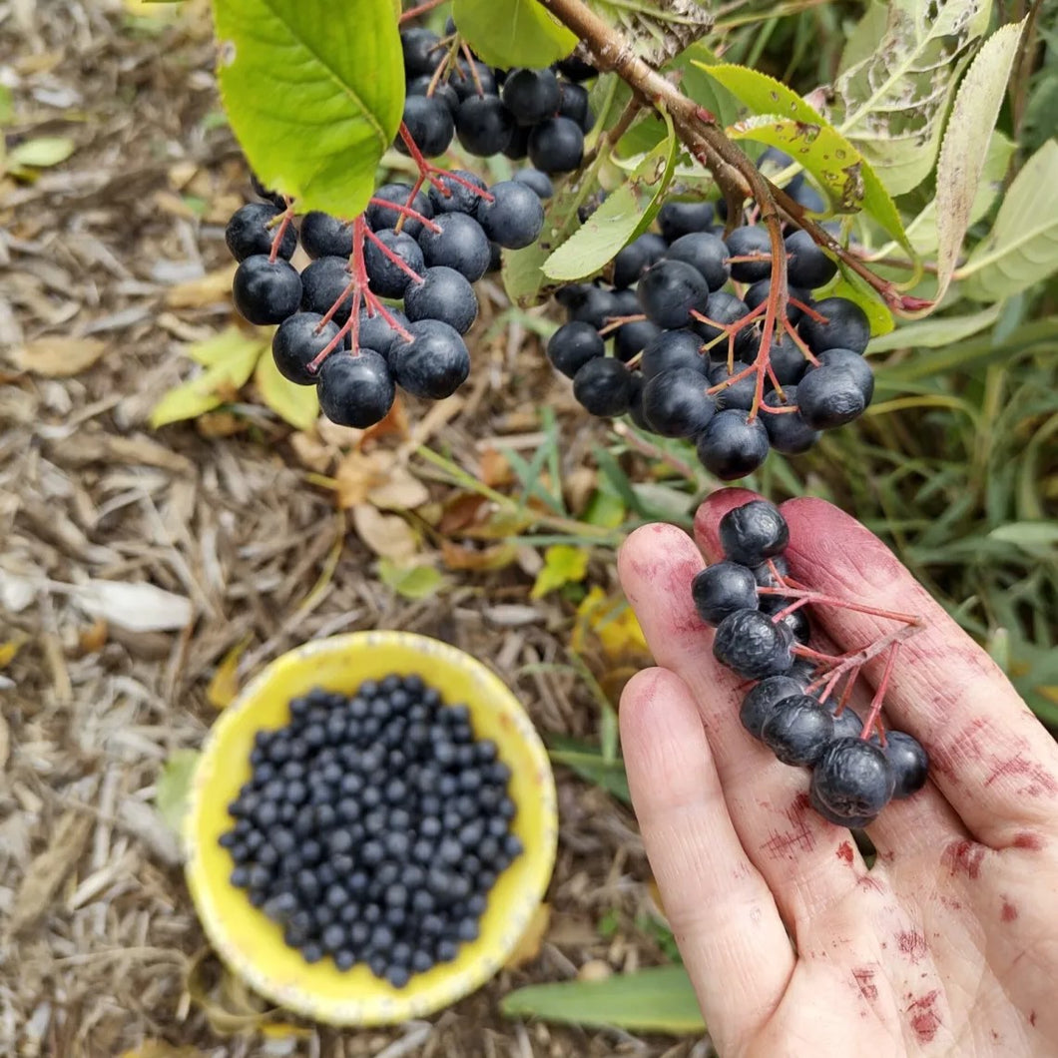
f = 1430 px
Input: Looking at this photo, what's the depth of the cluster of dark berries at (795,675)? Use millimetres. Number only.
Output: 308
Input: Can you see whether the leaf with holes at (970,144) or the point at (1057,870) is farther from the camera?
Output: point at (1057,870)
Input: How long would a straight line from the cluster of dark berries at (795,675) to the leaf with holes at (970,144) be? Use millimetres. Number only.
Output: 114
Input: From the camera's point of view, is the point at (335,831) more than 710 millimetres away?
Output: no
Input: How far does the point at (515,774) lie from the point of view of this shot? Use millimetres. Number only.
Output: 454
